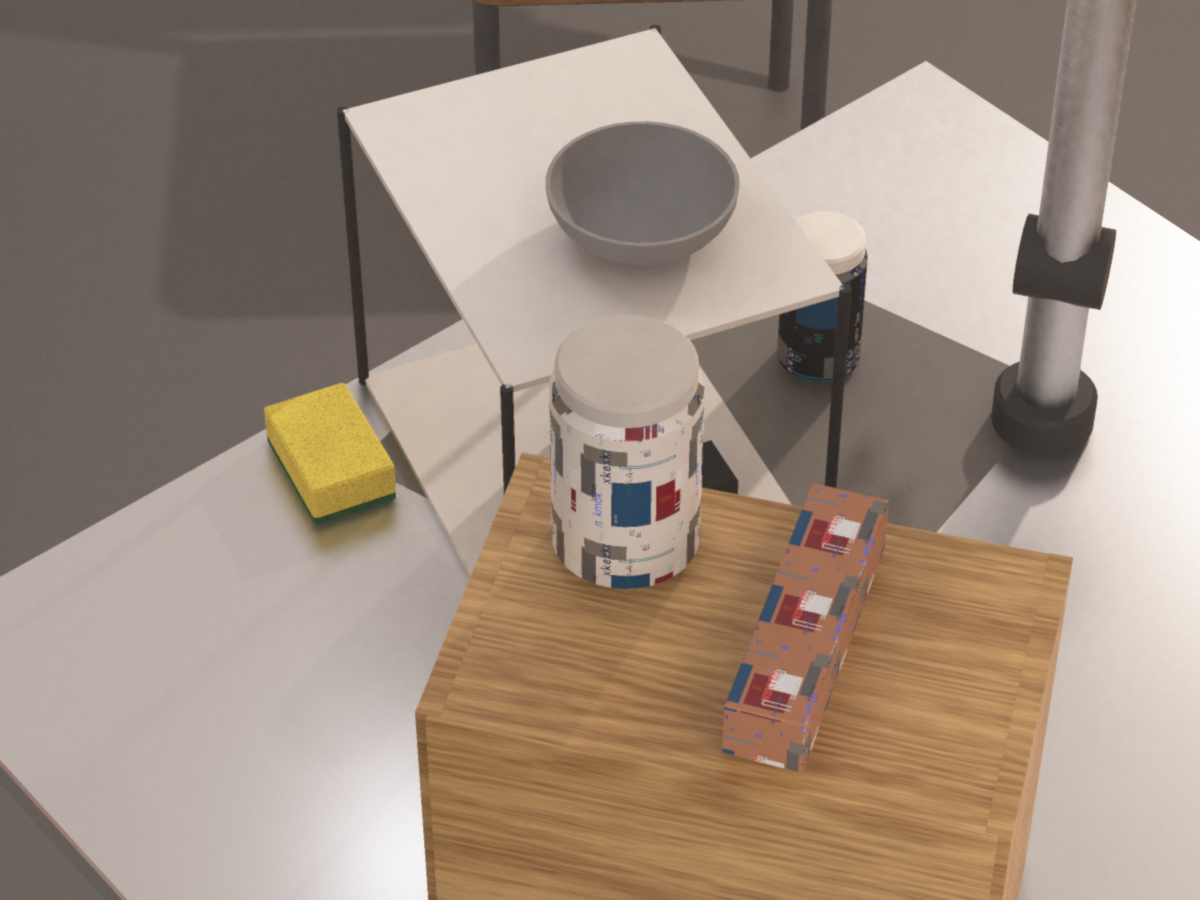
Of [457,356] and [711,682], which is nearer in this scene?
[711,682]

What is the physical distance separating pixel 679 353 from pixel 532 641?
185mm

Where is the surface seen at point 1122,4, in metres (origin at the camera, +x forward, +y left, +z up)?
(1.952, -0.336, 0.287)

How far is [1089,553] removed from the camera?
2.146 meters

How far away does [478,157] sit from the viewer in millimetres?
2054

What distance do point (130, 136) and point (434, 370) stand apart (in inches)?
69.22

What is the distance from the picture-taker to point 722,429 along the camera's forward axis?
7.308ft

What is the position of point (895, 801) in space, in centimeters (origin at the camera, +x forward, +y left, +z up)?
(162.3, -15.8, -18.8)

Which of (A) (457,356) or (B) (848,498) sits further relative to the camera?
(A) (457,356)

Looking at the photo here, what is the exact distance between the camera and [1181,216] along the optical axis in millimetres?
3810

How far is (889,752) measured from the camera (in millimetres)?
1647

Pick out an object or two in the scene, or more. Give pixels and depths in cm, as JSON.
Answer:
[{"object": "bowl", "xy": [642, 191], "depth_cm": 202.1}, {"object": "box", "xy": [805, 628], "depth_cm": 165.7}]

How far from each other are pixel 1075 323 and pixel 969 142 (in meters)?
0.369

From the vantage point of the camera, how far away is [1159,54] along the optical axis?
13.275 feet

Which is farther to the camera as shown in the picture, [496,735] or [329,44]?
[329,44]

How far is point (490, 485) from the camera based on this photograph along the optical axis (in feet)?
7.175

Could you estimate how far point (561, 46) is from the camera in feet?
13.325

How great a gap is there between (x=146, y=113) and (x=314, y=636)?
1.994 m
